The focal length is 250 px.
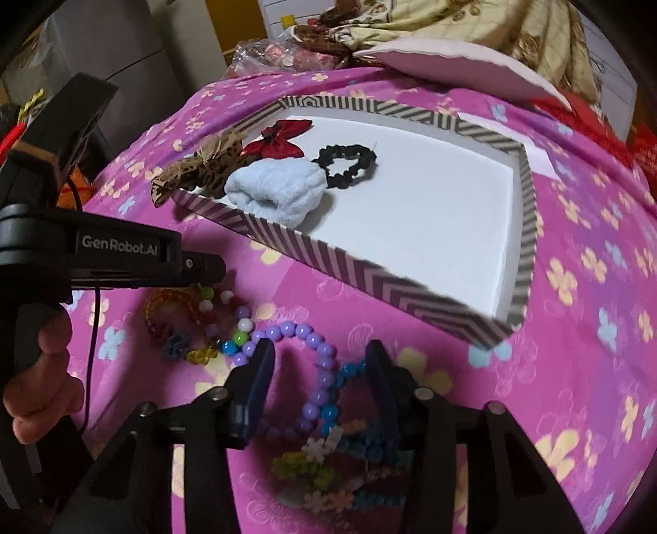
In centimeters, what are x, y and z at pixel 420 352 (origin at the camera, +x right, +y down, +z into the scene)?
(5.9, 4.0, 13.0)

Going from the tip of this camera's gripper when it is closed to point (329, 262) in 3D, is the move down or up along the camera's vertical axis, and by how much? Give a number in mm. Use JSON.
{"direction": "up", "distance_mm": 47}

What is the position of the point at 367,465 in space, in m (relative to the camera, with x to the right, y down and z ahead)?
(0.025, 0.092, 0.099)

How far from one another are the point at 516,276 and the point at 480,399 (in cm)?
7.6

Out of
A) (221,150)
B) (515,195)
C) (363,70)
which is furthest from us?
(363,70)

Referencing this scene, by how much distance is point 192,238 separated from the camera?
21.5cm

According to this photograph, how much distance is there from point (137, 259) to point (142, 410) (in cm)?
5.3

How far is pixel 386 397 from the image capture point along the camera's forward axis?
0.267ft

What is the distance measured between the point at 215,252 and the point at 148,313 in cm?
7.8

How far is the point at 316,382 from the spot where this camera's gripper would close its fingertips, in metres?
0.02

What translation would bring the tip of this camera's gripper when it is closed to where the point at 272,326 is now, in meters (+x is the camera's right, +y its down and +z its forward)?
(-0.028, -0.009, 0.018)

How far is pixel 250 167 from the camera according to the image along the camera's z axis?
183 millimetres

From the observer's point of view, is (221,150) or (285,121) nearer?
(221,150)

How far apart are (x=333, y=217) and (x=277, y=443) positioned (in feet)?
0.53

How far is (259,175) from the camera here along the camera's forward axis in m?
0.17

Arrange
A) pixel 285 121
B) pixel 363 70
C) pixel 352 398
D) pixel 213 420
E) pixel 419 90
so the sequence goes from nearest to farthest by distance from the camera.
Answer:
pixel 213 420 → pixel 352 398 → pixel 285 121 → pixel 419 90 → pixel 363 70

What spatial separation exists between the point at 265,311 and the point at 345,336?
55mm

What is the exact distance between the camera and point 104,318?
7.26 inches

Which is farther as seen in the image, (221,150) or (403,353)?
(221,150)

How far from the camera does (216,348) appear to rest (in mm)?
146

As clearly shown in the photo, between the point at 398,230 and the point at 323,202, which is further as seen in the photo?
the point at 323,202

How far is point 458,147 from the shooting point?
223 mm

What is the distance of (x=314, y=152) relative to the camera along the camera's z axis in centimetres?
25.0

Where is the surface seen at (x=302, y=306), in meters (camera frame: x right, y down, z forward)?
(-0.009, 0.016, 0.158)

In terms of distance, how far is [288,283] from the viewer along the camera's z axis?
6.67 inches

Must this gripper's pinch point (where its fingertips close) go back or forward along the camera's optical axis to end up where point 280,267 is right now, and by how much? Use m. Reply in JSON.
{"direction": "forward", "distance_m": 0.048}

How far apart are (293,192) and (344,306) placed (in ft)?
0.26
